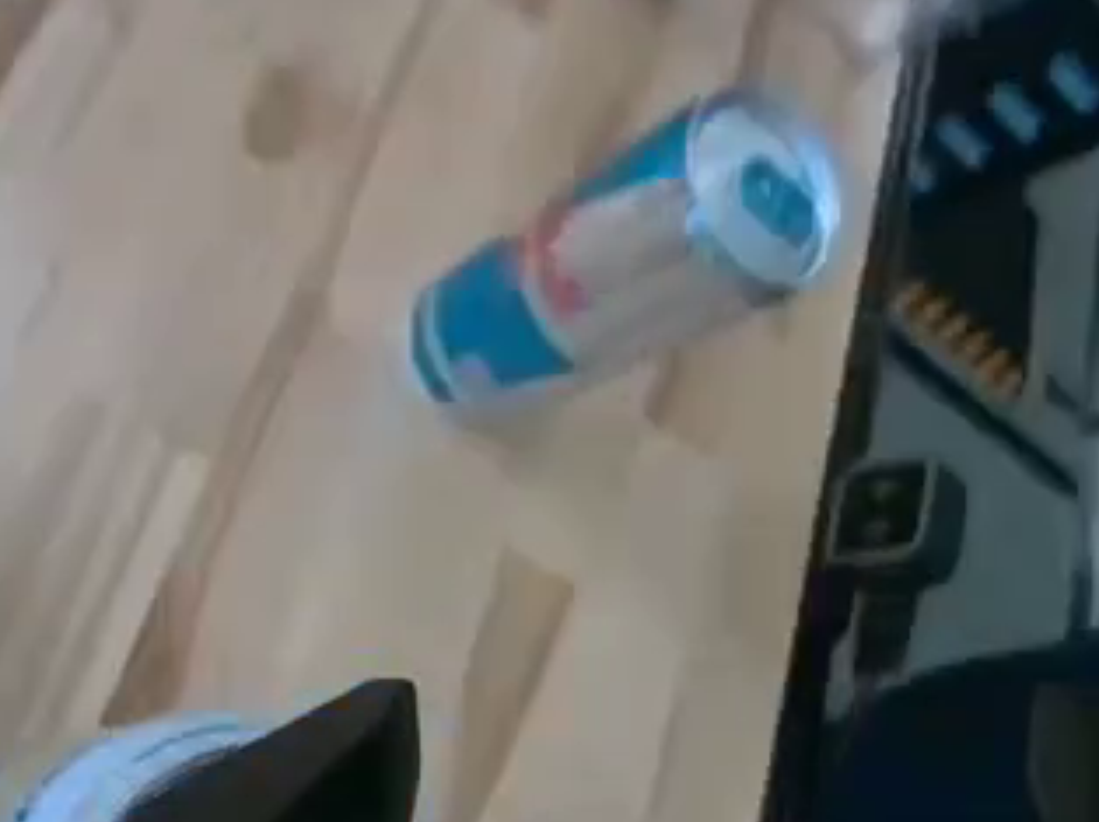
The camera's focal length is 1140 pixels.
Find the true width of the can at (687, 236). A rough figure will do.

Around 5 cm.

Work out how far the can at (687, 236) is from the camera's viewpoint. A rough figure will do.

Around 27 cm.

